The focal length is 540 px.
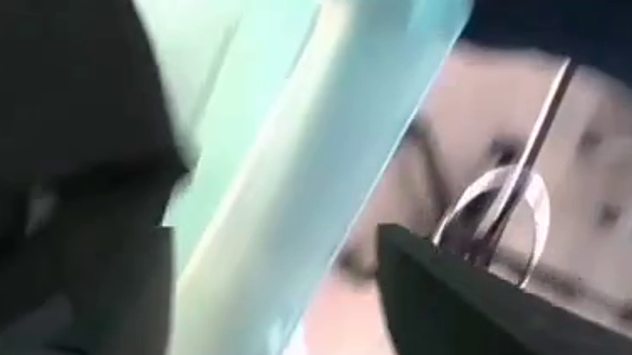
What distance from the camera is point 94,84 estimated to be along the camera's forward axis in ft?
0.564

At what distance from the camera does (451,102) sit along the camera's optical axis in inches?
60.13

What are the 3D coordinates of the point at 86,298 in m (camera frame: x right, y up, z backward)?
(-0.031, -0.016, -0.070)

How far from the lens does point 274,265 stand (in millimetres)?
218

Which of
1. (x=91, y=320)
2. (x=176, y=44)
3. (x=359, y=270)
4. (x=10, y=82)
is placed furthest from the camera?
(x=359, y=270)

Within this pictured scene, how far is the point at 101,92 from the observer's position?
0.570ft

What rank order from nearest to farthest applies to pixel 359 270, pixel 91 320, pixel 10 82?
1. pixel 91 320
2. pixel 10 82
3. pixel 359 270

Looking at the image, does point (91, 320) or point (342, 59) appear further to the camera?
point (342, 59)

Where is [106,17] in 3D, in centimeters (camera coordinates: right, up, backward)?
(-7.1, 5.5, -17.4)

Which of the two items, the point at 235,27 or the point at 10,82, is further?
the point at 235,27

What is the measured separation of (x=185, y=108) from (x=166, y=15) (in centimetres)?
3.7

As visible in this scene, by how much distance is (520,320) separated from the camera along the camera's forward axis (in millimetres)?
72

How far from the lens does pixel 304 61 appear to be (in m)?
0.243

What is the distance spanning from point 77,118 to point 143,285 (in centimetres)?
11.4

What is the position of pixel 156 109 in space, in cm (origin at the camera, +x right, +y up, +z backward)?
(-5.7, 2.4, -18.8)

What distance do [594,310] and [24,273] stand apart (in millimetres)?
2480

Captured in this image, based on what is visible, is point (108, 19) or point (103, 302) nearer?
point (103, 302)

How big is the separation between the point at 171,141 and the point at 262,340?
84 millimetres

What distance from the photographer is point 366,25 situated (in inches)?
8.87

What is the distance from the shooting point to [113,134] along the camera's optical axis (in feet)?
0.581

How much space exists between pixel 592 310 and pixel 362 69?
2.391 m

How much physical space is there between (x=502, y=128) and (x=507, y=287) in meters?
1.687

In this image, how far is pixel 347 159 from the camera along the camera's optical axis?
0.215 meters
